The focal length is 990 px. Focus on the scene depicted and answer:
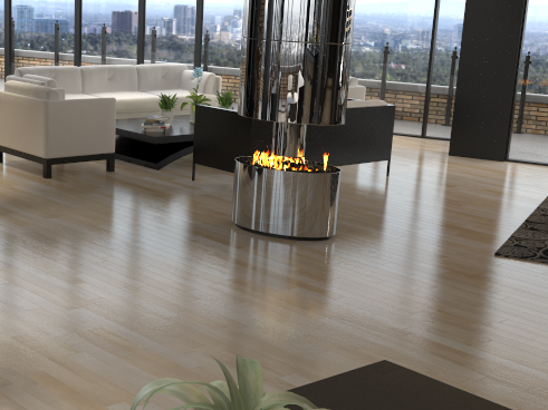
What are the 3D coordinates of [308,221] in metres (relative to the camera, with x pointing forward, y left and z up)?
(7.53, -0.26, -0.12)

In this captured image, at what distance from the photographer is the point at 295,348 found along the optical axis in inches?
207

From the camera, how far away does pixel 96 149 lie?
381 inches

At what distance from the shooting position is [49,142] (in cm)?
928

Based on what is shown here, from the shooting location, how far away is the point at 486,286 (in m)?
6.67

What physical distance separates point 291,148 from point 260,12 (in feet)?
3.44

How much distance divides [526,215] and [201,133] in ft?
10.1

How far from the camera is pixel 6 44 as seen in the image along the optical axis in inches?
452

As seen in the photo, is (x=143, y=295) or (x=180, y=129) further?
(x=180, y=129)

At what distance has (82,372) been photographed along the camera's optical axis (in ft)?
15.5

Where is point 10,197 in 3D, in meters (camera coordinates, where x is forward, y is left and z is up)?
(8.43, 2.29, 0.07)

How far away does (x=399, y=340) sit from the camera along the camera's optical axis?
217 inches

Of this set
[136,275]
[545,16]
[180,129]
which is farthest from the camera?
[545,16]

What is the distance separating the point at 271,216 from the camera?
7.58m

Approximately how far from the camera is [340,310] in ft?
19.6

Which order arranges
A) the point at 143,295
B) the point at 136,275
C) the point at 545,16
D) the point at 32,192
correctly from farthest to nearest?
1. the point at 545,16
2. the point at 32,192
3. the point at 136,275
4. the point at 143,295

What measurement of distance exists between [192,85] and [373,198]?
4.24m

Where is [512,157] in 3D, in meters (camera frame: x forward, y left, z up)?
(11.98, -2.80, 0.55)

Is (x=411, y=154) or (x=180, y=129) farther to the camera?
(x=411, y=154)

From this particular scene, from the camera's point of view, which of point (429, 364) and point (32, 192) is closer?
point (429, 364)

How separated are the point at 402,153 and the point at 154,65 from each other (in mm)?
3352

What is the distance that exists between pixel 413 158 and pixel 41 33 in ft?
15.4

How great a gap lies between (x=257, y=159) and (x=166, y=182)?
192 cm
